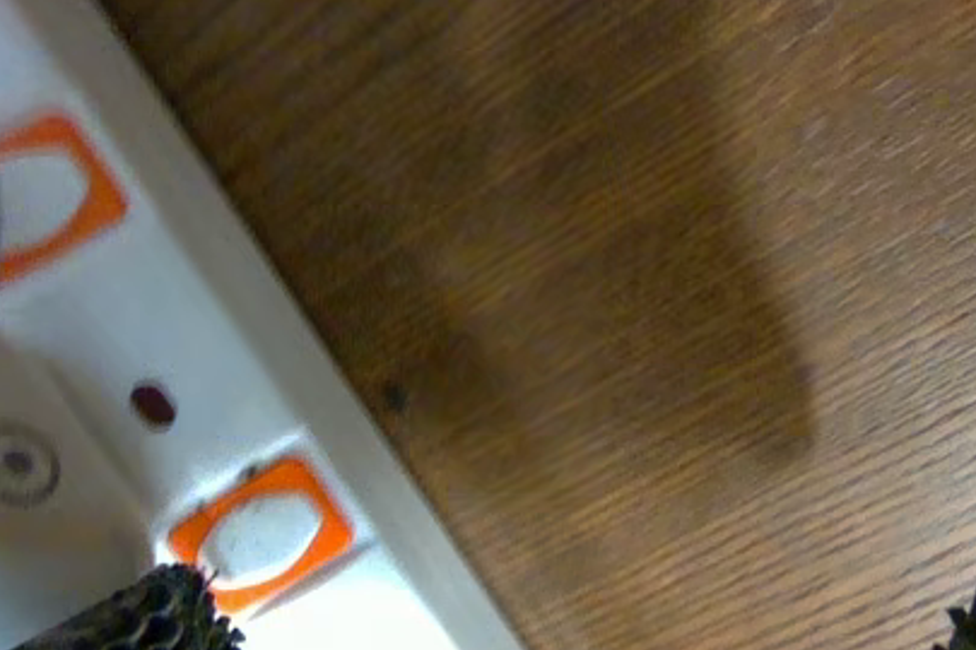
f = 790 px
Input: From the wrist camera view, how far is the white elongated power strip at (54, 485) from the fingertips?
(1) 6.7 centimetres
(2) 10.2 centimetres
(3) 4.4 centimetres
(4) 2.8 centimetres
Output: 1
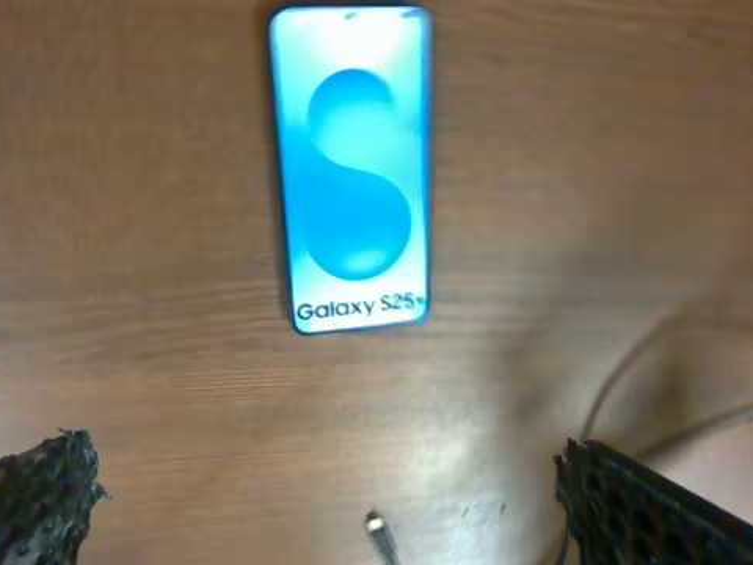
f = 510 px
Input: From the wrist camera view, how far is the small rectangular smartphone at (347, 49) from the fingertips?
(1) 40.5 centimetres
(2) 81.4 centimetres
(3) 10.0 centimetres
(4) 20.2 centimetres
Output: 4
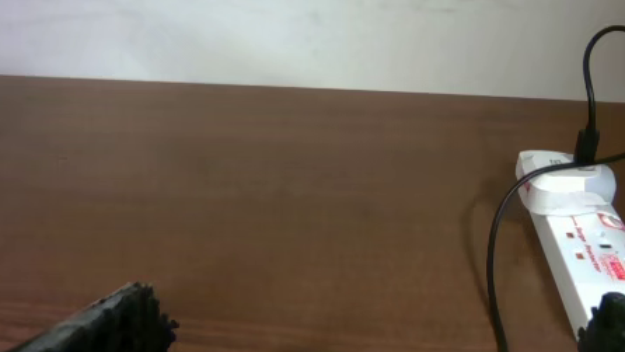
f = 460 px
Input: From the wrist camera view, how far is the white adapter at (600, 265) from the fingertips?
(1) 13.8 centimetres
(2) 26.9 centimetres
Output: 2
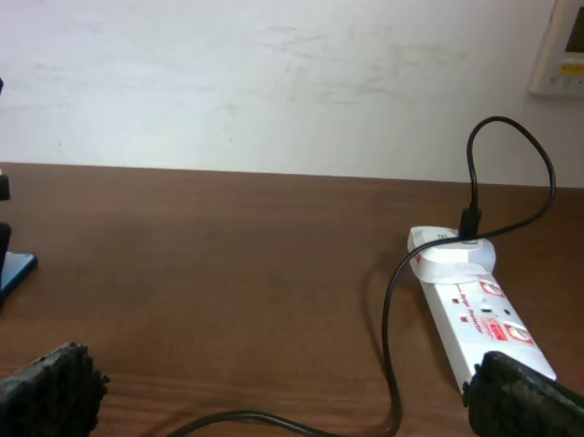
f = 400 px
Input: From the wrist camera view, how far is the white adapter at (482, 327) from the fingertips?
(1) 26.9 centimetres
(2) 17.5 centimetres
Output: 1
